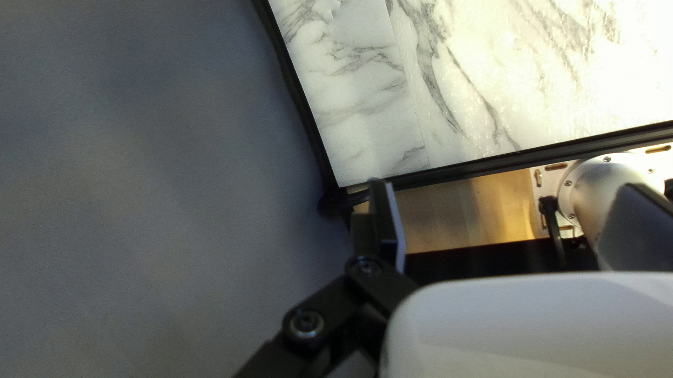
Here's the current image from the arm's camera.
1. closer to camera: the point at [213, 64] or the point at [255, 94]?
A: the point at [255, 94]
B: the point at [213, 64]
B
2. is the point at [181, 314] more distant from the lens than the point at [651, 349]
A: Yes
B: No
A
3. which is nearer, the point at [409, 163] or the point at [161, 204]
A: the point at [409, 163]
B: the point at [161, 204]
B
